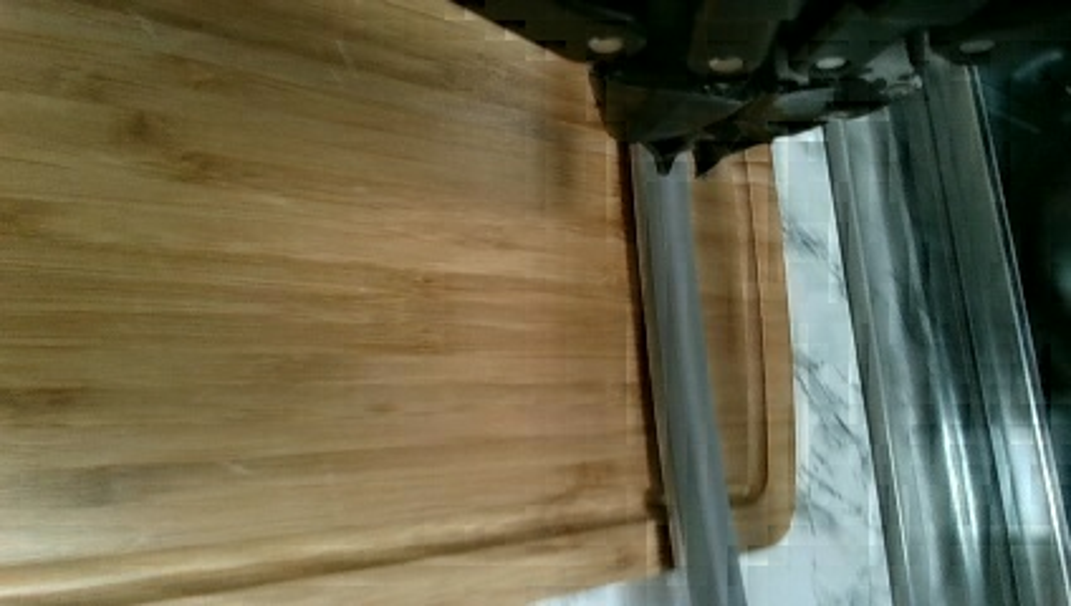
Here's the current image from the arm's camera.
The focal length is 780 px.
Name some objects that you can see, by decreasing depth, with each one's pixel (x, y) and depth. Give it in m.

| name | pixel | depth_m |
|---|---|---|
| wooden cutting board | [736, 215] | 0.279 |
| wooden cutting board | [324, 299] | 0.181 |

